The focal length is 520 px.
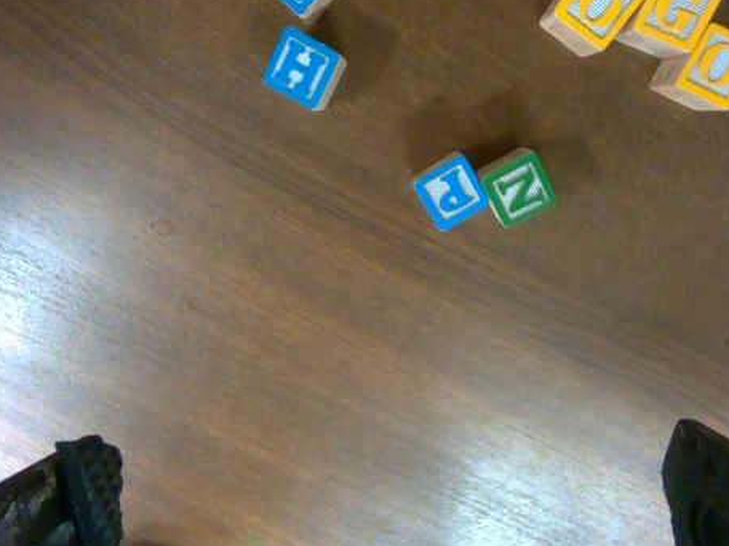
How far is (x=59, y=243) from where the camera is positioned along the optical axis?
12.99 inches

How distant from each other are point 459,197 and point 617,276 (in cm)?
11.5

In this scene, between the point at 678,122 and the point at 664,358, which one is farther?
the point at 664,358

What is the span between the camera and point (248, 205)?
311mm

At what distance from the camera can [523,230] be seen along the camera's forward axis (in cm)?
30.1

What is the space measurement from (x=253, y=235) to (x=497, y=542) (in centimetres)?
27.8

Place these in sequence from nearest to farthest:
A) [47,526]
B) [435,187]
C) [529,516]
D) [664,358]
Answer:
1. [47,526]
2. [435,187]
3. [664,358]
4. [529,516]

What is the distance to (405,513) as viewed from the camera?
0.37m

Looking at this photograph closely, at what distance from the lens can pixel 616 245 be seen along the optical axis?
0.978 feet

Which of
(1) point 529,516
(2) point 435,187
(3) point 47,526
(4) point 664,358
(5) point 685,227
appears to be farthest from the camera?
(1) point 529,516

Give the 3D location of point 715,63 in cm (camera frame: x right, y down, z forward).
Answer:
(16.5, -9.9, 23.8)

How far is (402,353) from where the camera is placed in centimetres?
33.2

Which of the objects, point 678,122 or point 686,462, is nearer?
point 686,462

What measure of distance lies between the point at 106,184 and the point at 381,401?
0.717 feet

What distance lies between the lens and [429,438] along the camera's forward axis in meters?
0.35

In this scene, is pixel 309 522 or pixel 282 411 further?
pixel 309 522

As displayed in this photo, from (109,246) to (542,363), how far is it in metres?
0.28

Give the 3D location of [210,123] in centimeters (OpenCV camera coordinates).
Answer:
(-8.8, -8.5, 29.9)

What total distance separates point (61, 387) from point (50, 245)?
0.339 feet

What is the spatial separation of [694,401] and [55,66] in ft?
1.43

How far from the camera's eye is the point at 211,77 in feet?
0.96

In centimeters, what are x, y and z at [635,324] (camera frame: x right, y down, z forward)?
(16.5, 3.2, 31.1)

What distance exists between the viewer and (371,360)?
0.34 m
